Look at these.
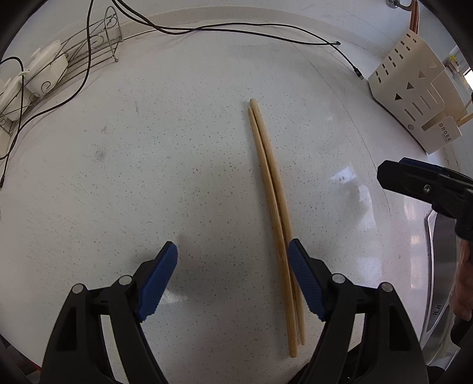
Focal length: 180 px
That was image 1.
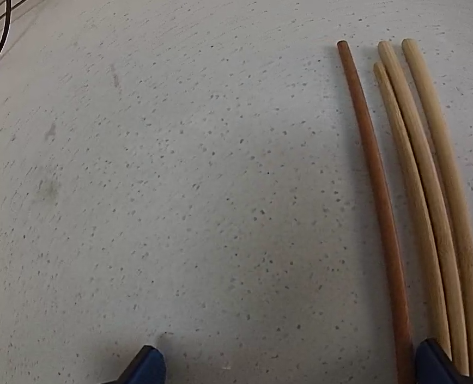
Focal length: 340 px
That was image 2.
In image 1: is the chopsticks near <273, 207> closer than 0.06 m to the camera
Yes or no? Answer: no
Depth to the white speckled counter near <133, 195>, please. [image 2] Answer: Seen from the camera, the white speckled counter near <133, 195> lies at a depth of 0.137 m.
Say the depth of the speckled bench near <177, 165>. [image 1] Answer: From the lens, the speckled bench near <177, 165> is about 0.148 m away.
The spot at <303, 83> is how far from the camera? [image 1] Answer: The spot at <303, 83> appears at a camera distance of 0.194 m.
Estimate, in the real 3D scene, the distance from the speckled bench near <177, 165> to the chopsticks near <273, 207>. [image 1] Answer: A straight line from the speckled bench near <177, 165> to the chopsticks near <273, 207> would be 0.087 m long.
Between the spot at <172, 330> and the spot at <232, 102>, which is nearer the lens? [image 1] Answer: Comparing how far the spot at <232, 102> and the spot at <172, 330> are from the camera, the nearer is the spot at <172, 330>.
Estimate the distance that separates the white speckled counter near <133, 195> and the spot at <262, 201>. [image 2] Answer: Measured in 3D, the distance from the white speckled counter near <133, 195> to the spot at <262, 201> is 0.054 m.
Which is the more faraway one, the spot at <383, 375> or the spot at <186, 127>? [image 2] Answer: Out of the spot at <383, 375> and the spot at <186, 127>, the one further from the camera is the spot at <186, 127>.
